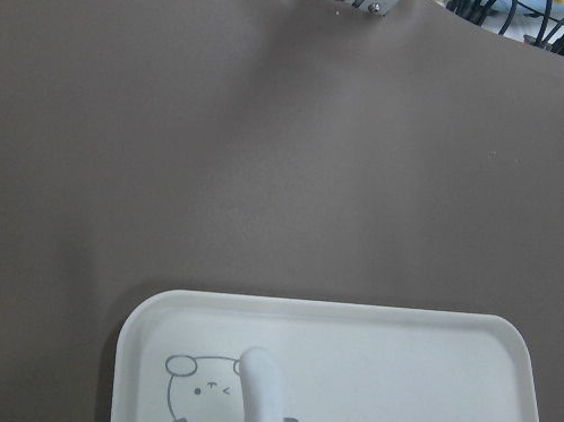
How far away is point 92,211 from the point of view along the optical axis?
303mm

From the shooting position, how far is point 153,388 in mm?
284

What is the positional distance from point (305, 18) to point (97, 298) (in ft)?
0.884

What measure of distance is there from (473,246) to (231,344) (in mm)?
225

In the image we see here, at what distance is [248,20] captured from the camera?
39.7 centimetres

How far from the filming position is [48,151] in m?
0.302

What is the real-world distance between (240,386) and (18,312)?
0.422ft

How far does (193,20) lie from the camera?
0.375 metres

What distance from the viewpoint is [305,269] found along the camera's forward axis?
0.353 metres

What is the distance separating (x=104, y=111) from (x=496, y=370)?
0.334m

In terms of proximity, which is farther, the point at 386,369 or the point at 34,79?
the point at 386,369

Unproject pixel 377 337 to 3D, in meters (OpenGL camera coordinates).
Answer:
(0.065, -0.087, -0.358)

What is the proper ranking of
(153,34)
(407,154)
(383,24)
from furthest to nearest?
(383,24) → (407,154) → (153,34)

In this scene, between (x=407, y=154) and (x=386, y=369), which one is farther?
(x=407, y=154)

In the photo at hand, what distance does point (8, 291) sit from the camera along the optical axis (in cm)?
27.0

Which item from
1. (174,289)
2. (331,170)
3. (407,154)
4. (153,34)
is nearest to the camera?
(174,289)

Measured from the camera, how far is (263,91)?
38.3 cm

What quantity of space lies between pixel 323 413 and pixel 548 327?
0.748ft

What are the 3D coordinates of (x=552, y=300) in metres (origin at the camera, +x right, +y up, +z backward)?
(0.230, -0.076, -0.450)

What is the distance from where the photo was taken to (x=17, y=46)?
1.029 ft

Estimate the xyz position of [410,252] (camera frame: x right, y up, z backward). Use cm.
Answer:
(9.7, -3.2, -39.8)

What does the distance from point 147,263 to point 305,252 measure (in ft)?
0.351

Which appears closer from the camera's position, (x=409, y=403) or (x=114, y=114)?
(x=114, y=114)
